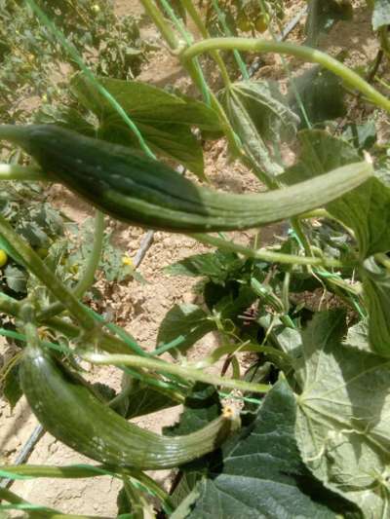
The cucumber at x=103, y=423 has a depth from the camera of 56 cm.
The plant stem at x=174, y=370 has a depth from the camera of 61 cm.
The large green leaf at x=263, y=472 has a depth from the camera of 61 cm.
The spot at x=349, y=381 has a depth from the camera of 66 cm.
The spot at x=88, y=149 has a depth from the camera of 51 cm.
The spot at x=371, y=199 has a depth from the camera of 56 cm.
